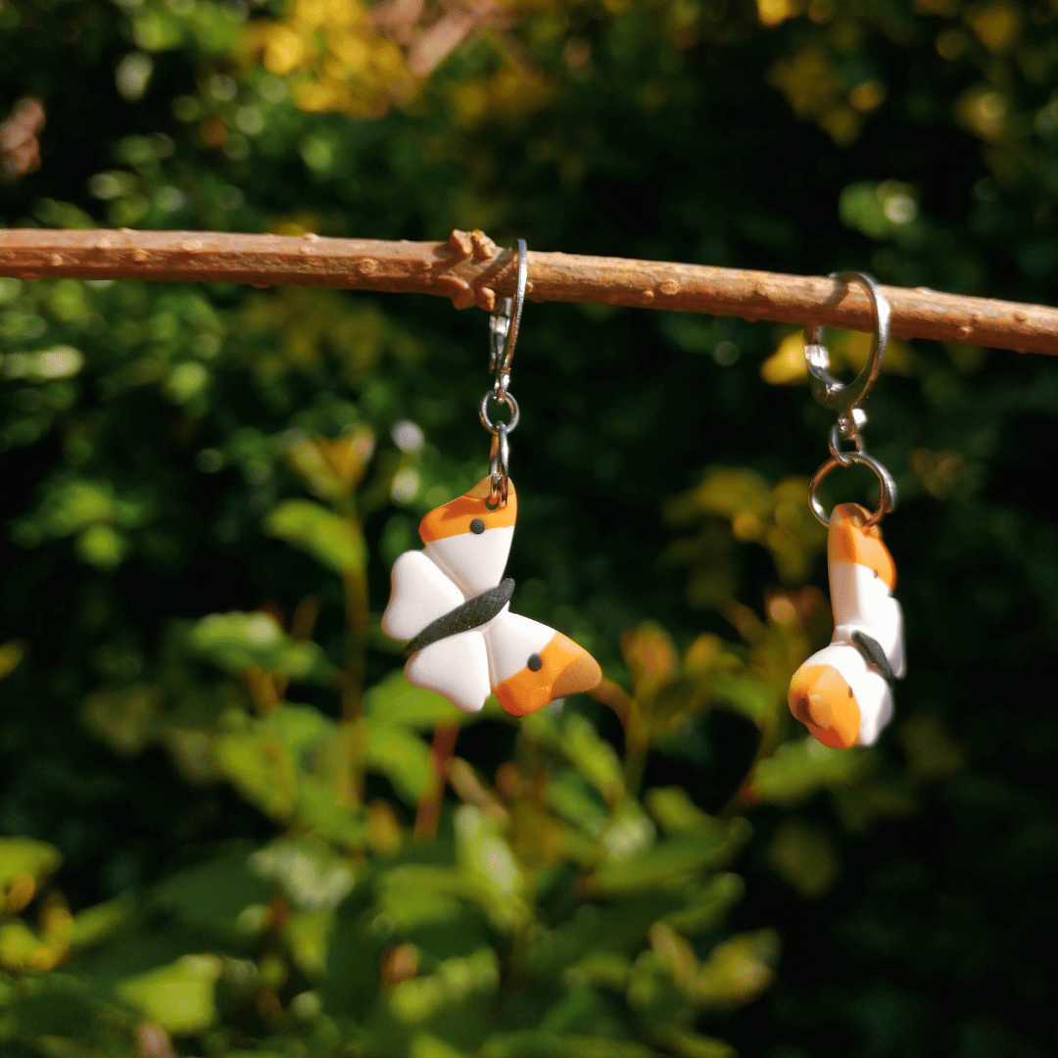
camera range to the silver jump ring at [864, 461] ... 156 millimeters
spatial distance the green leaf at [671, 859] to the silver jump ring at [864, 461] ... 81 millimeters
the green leaf at [671, 859] vs the spot at [183, 465] farther ... The spot at [183, 465]
sensor-to-spot at [697, 35] distance ... 243 millimeters
more remote of the spot at [917, 627] and the spot at [858, 730] ... The spot at [917, 627]
estimated 3D distance, the spot at [917, 627] to the spot at [858, 730] ... 104 millimeters
point-to-point distance the spot at [183, 465]–the spot at [697, 35] ... 121 millimeters
